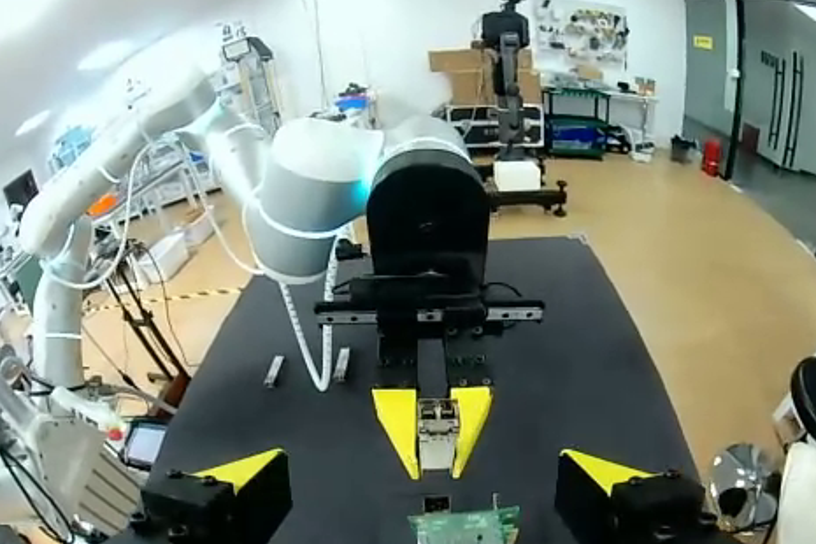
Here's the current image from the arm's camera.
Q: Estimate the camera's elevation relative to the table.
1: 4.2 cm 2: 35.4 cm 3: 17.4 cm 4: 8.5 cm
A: 2
